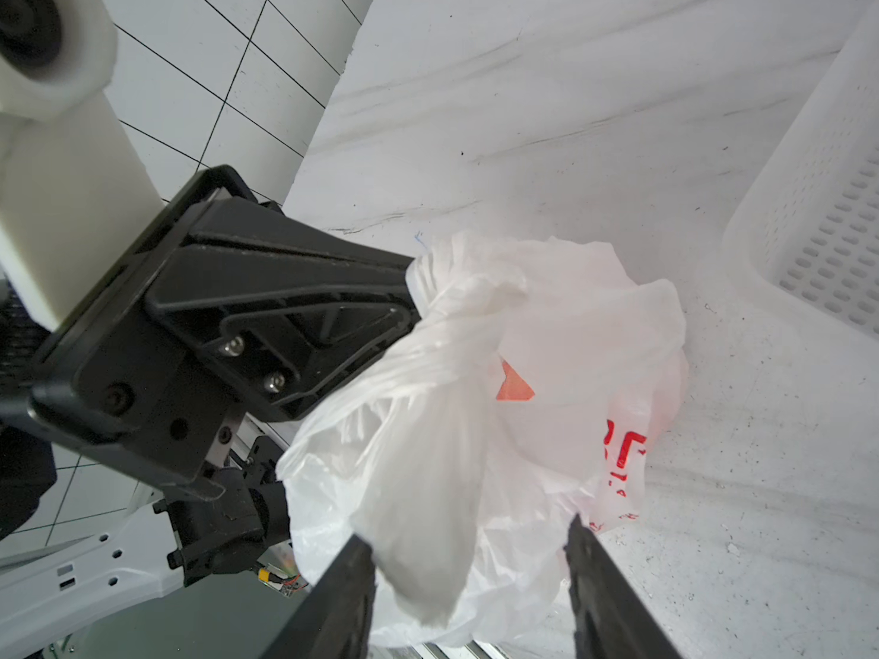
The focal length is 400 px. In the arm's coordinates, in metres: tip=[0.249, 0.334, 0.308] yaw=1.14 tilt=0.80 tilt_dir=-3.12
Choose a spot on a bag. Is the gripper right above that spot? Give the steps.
Bag: pixel (466, 511)
Going straight down, the gripper lands at: (473, 549)
Offset right in the image: about 0.000 m
Offset up in the image: about 0.009 m
Image right, in the arm's axes = (cos(yaw), sin(yaw)) = (cos(1.14), sin(1.14)) = (0.418, 0.909)
Image up, in the arm's axes = (-sin(yaw), cos(yaw)) = (-0.909, 0.418)
Move = offset right * image right + offset up * image up = 0.000 * (0.418, 0.909) + 0.009 * (-0.909, 0.418) = (-0.008, 0.004) m
New position = tip + move = (0.249, 0.334) + (-0.008, 0.004) = (0.241, 0.338) m
Distance to move = sqrt((-0.008)^2 + 0.004^2) = 0.009 m
Lined up (within 0.02 m)? 0.009 < 0.02, so yes
